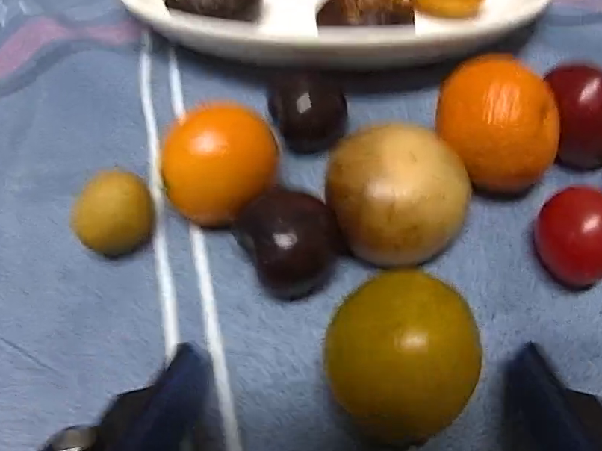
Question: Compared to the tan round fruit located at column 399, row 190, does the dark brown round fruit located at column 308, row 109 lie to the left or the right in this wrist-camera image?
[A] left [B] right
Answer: A

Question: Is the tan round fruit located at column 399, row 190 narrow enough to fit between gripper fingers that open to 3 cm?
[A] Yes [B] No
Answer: B

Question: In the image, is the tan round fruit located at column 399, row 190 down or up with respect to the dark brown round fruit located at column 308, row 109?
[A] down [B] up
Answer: A

